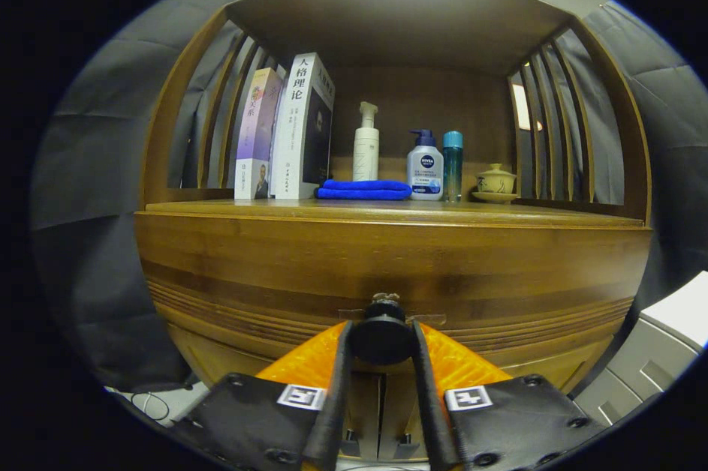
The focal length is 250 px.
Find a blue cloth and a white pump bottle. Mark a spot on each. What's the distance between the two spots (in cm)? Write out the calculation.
Blue cloth: at (358, 189), depth ≈ 35.0 cm
White pump bottle: at (369, 134), depth ≈ 39.7 cm
Offset in the image plane ≈ 12.2 cm
Depth offset = 39.7 − 35.0 = 4.7 cm
Total distance = √(offset in the image plane² + depth offset²) = √(12.2² + 4.7²) = 13.1 cm
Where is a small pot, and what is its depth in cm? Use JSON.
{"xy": [495, 179], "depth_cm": 41.3}
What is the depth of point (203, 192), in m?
0.270
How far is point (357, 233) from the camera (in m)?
0.156
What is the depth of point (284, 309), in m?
0.161
